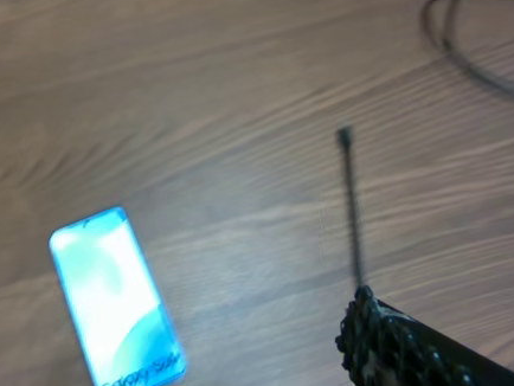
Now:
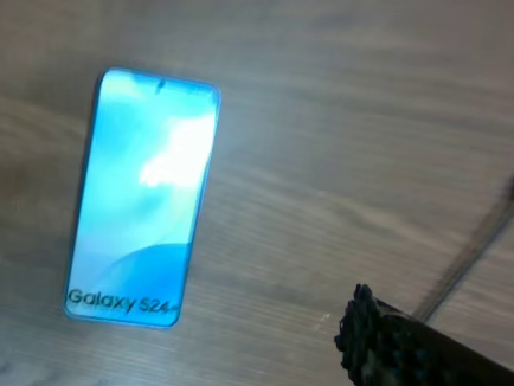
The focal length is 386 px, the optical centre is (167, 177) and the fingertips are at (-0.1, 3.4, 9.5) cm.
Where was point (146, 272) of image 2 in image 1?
[143, 342]
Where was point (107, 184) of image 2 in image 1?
[84, 297]
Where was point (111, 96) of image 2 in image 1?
[60, 245]
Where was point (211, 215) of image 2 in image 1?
[165, 278]
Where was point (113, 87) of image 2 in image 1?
[59, 240]
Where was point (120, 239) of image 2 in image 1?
[112, 331]
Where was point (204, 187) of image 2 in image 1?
[147, 265]
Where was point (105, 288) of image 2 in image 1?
[123, 370]
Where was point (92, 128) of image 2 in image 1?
[58, 271]
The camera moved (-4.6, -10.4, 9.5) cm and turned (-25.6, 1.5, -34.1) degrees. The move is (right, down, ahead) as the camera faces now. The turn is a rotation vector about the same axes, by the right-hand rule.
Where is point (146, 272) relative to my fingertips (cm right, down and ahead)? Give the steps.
Match in image 1: (143, 342)
Lens distortion: small
Corrected for the turn = (143, 342) rotated by (25.6, -1.5, 34.1) degrees = (101, 129)
Disparity in y = 129 − 272 = -143 px
Pixels from centre = 129 − 177 = -48 px
Depth = (focal length × move down − pixels from centre × move ahead) ÷ disparity = (386 × (-10.4) − (-48) × 9.5) ÷ (-143) = (-4014.4 − (-456)) ÷ (-143) = -3558.4 ÷ (-143) = 24.9 cm
Right of the camera = (x − centre x) × depth ÷ focal length = (146 − 167) × 24.9 ÷ 386 = -1.4 cm
Down from the camera = (y − centre y) × depth ÷ focal length = (272 − 177) × 24.9 ÷ 386 = 6.1 cm
Offset = (right, down, depth) − fingertips = (-1.4, 6.1, 24.9) − (-0.1, 3.4, 9.5) = (-1.3, 2.7, 15.4) cm
Between the fingers? no
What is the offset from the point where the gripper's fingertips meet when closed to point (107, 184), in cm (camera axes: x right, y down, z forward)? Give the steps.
Match in image 1: (84, 297)
Lens distortion: small
Corrected for the turn = (84, 297) rotated by (25.6, -1.5, 34.1) degrees = (72, 60)
Disparity in y = 60 − 184 = -124 px
Pixels from centre = 60 − 177 = -117 px
Depth = (focal length × move down − pixels from centre × move ahead) ÷ disparity = (386 × (-10.4) − (-117) × 9.5) ÷ (-124) = (-4014.4 − (-1111.5)) ÷ (-124) = -2902.9 ÷ (-124) = 23.4 cm
Right of the camera = (x − centre x) × depth ÷ focal length = (107 − 167) × 23.4 ÷ 386 = -3.6 cm
Down from the camera = (y − centre y) × depth ÷ focal length = (184 − 177) × 23.4 ÷ 386 = 0.4 cm
Offset = (right, down, depth) − fingertips = (-3.6, 0.4, 23.4) − (-0.1, 3.4, 9.5) = (-3.5, -3.0, 13.9) cm
Between the fingers? no
